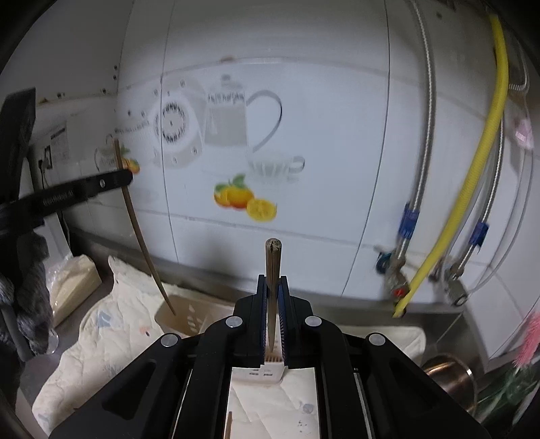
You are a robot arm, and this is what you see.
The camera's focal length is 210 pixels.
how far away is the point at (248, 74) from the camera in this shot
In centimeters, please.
~21.6cm
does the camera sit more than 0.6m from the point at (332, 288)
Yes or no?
no
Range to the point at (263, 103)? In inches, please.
~9.2in
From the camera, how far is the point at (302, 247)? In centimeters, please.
~32.1cm
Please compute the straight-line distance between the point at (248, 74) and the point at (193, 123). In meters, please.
~0.107m
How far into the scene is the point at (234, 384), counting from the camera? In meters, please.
~0.287m
